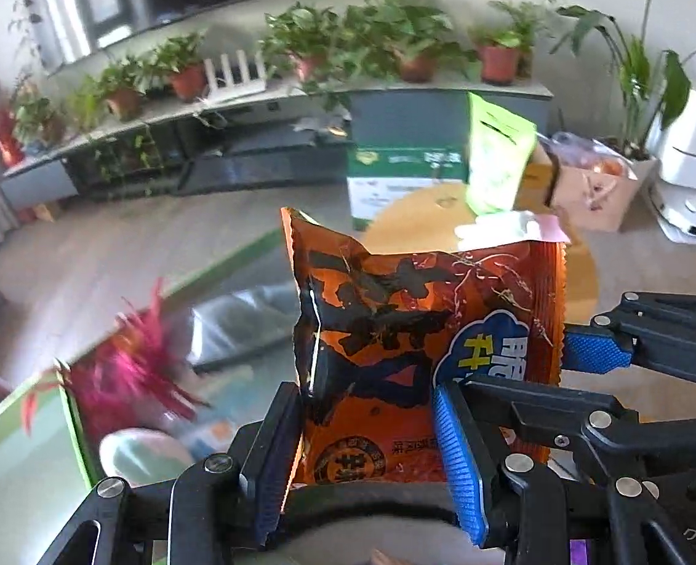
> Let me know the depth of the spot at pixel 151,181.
That's 148.7 cm.
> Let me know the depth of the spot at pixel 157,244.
That's 137.6 cm.
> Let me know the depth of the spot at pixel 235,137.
That's 146.2 cm.
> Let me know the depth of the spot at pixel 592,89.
That's 113.2 cm.
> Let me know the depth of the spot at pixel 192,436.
That's 26.0 cm.
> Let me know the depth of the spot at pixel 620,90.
That's 108.4 cm.
